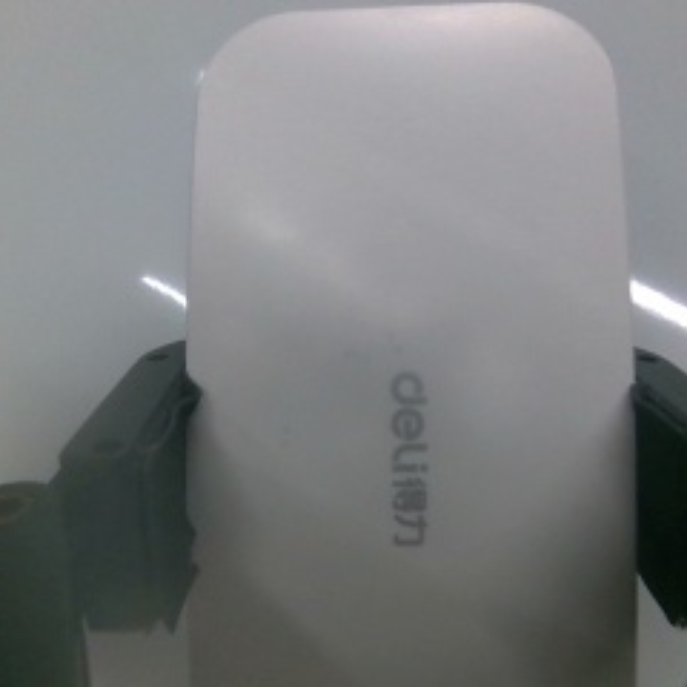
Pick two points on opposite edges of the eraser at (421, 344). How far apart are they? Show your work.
Real size ≈ 5.9 cm
Edge pixels: (187, 344), (631, 344)
Size in the image = 631 − 187 = 444 px
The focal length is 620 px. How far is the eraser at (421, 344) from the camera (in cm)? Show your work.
Distance = focal length × real size ÷ size in the image = 620 × 5.9 ÷ 444 = 8.2 cm
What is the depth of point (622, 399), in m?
0.08
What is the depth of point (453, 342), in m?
0.08
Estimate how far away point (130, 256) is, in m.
0.15
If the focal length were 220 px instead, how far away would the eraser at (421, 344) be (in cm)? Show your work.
Distance = focal length × real size ÷ size in the image = 220 × 5.9 ÷ 444 = 2.9 cm
